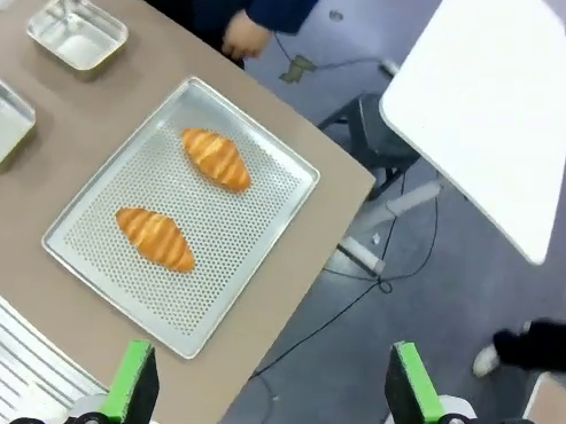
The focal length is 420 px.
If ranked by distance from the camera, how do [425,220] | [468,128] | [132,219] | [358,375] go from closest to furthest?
1. [132,219]
2. [468,128]
3. [358,375]
4. [425,220]

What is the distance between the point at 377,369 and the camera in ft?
5.416

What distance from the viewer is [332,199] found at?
0.774 m

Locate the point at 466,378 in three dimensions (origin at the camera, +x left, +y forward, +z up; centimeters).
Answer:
(-89.3, 178.2, -80.0)

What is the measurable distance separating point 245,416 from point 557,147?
142.9cm

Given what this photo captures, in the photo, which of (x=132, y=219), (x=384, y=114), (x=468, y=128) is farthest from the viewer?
(x=468, y=128)

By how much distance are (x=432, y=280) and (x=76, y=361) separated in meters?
1.635

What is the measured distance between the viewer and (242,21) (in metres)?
0.807

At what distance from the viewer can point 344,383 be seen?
159.3cm

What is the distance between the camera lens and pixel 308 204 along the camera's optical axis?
754 millimetres

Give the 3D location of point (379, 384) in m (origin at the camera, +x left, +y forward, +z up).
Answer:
(-0.411, 1.637, -0.727)

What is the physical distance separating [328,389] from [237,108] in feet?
4.085

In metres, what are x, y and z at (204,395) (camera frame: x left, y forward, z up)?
(0.123, 0.611, -0.291)

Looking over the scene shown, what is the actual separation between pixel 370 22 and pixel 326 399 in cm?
195.0

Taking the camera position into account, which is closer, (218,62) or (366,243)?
(218,62)

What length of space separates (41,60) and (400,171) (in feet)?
4.353

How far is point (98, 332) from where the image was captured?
58.3cm

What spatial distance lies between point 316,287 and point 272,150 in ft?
3.278

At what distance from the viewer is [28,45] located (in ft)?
2.162

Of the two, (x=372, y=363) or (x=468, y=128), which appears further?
(x=372, y=363)

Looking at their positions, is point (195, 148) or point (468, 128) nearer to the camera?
point (195, 148)

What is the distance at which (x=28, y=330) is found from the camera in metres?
0.658

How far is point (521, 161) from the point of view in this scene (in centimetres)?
100.2
